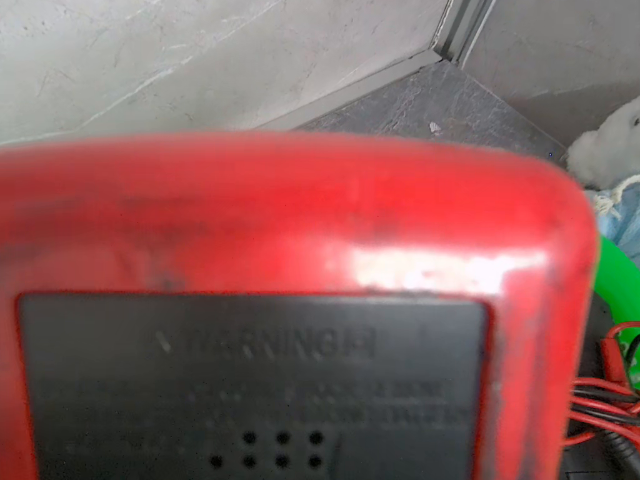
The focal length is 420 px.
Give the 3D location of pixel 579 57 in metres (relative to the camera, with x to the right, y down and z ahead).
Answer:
(0.238, -0.159, 0.447)

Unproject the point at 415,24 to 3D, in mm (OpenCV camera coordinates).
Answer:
(96, -214, 478)

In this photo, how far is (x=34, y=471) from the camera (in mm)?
47

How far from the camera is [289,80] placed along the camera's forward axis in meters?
0.402

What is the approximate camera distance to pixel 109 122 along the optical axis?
11.84 inches

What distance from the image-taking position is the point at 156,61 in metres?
0.294

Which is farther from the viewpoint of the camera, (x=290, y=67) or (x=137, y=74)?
(x=290, y=67)

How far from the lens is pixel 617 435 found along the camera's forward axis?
18.4 centimetres

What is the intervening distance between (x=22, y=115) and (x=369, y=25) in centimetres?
32.0

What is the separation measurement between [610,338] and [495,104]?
315mm

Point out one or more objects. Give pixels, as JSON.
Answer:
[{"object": "red multimeter", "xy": [240, 225]}]

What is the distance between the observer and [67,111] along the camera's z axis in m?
0.271

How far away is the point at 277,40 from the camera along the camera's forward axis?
35.9 centimetres

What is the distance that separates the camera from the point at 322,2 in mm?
368

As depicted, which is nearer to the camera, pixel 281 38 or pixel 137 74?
pixel 137 74

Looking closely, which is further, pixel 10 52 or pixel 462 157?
pixel 10 52

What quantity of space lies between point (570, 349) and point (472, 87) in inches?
18.61

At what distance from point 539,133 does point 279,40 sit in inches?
10.68
